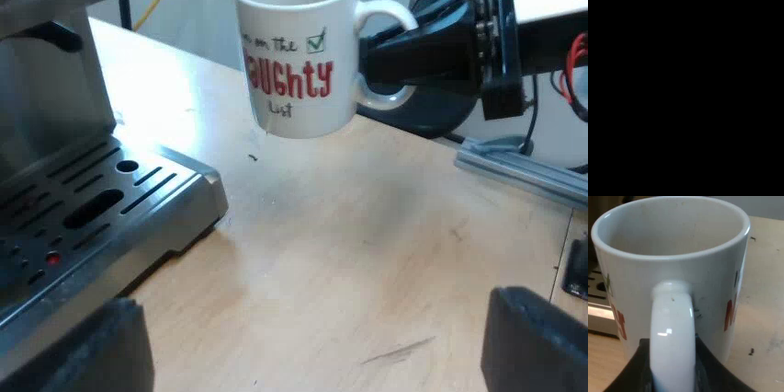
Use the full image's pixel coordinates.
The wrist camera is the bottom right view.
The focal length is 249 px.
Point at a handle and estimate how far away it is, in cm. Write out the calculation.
Position in the image: (671, 335)
Edges: (650, 336), (695, 336)
Apparent size = 695 - 650 = 45 px
Actual size ~ 1.7 cm
Depth = focal length * actual size / apparent size = 249 * 1.7 / 45 = 9.4 cm
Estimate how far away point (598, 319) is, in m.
0.329
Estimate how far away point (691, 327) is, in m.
0.091
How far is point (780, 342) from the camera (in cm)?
37.4
